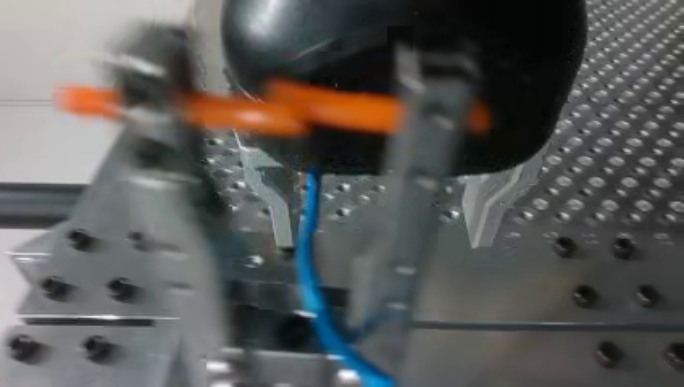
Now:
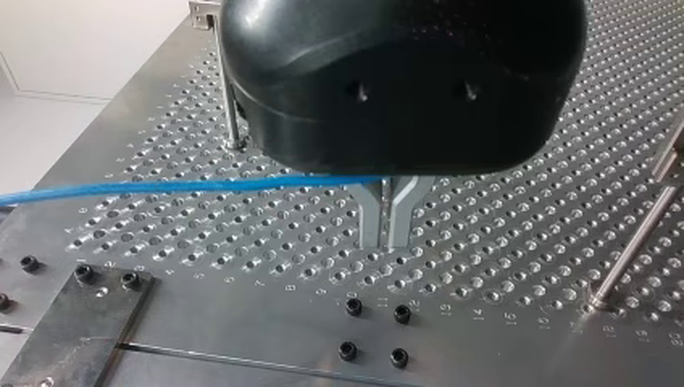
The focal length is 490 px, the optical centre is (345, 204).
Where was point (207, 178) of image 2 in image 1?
hidden
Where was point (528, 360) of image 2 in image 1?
out of view
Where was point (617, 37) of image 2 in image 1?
out of view
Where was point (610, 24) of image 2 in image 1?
out of view
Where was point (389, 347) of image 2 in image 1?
[626, 287]
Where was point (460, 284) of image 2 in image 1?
[663, 210]
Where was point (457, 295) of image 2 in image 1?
[666, 223]
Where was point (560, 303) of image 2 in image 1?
out of view
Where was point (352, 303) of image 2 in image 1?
[560, 243]
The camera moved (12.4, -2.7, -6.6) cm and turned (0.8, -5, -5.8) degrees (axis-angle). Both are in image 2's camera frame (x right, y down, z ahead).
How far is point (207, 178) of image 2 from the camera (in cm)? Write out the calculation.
Same point in image 1: hidden, so can't triangulate
Depth ≈ 39.4 cm
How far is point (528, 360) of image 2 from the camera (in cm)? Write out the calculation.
Same point in image 1: out of view, so can't triangulate
Depth ≈ 28.7 cm
